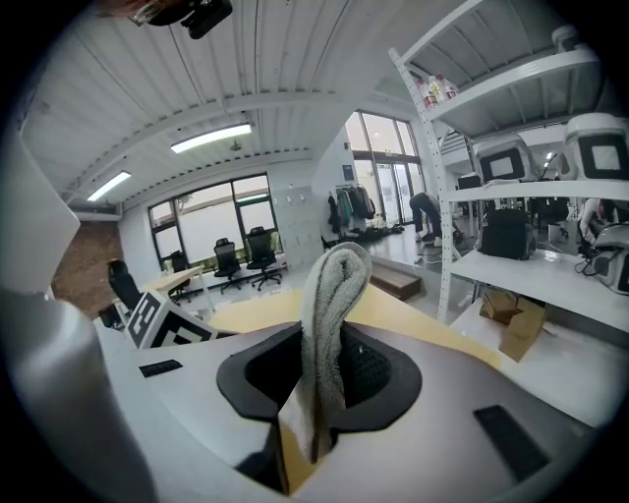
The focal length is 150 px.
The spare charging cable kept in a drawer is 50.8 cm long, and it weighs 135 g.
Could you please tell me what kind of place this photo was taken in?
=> An indoor office or workshop space.
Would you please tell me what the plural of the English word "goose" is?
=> The plural of "goose" is "geese".
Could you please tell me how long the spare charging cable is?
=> The spare charging cable is 50.8 cm long.
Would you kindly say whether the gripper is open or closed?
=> The gripper is partly closed, with the cloth held between its jaws.
Between point (338, 187) and the folded white cloth at (328, 323), which is further from where the shot was taken?
=> point (338, 187)
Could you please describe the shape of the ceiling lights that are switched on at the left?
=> They are long, narrow rectangles.
